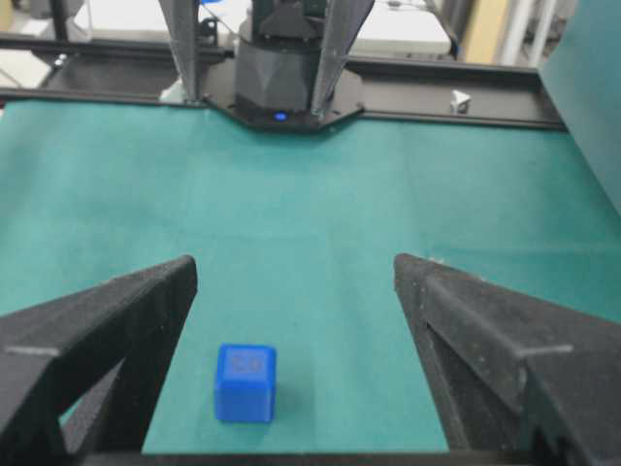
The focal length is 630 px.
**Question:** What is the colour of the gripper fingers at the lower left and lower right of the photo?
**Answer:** Black

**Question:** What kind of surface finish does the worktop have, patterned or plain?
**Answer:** The worktop has a plain finish.

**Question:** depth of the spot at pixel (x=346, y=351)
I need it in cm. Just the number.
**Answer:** 49.1

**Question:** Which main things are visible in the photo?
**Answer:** The photo shows a small block, a worktop, two gripper fingers, a dark frame along the back edge and part of a robot's base.

